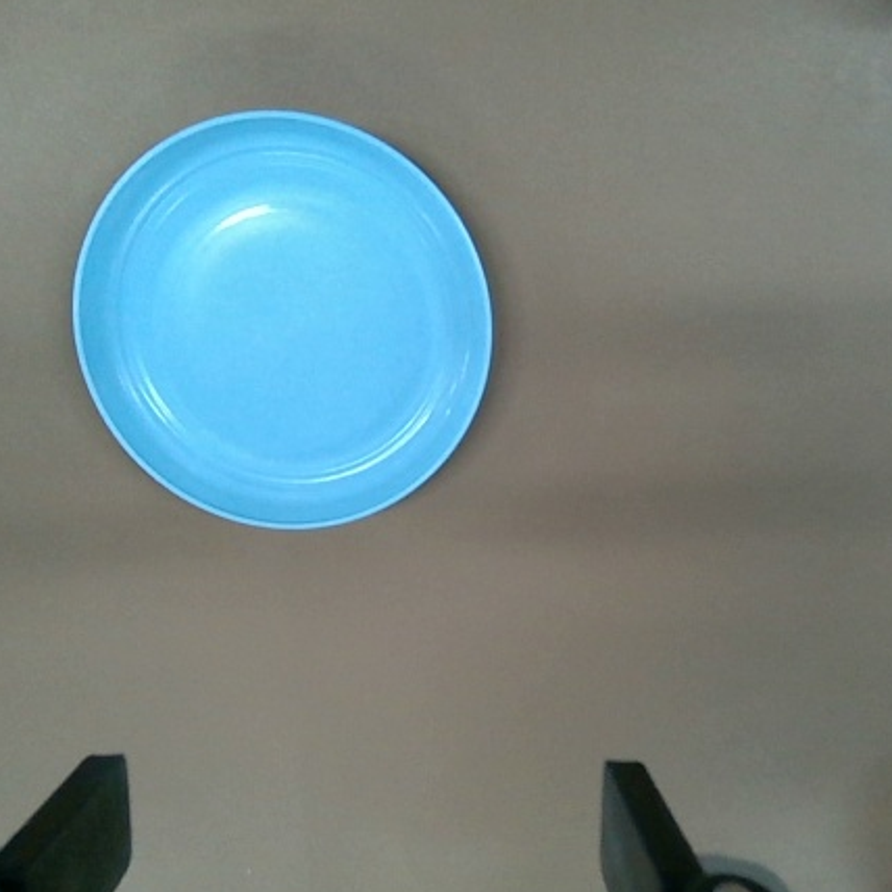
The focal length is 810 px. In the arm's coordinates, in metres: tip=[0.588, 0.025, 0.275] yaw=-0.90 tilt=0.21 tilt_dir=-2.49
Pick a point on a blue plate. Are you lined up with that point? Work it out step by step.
Blue plate: pixel (280, 319)
Spot straight below the gripper: (400, 438)
Offset right in the image ≈ -0.058 m
Offset up in the image ≈ 0.061 m
Image right, in the arm's axes = (cos(yaw), sin(yaw)) = (cos(-0.90), sin(-0.90)) = (0.622, -0.783)
Image up, in the arm's axes = (-sin(yaw), cos(yaw)) = (0.783, 0.622)
Move = offset right · image right + offset up · image up = -0.058 · (0.622, -0.783) + 0.061 · (0.783, 0.622) = (0.012, 0.083) m
Goal = tip + move = (0.588, 0.025) + (0.012, 0.083) = (0.600, 0.108) m
Distance to move = √(0.012² + 0.083²) = 0.084 m
Lined up (within 0.02 m)? 0.084 ≥ 0.02, so no
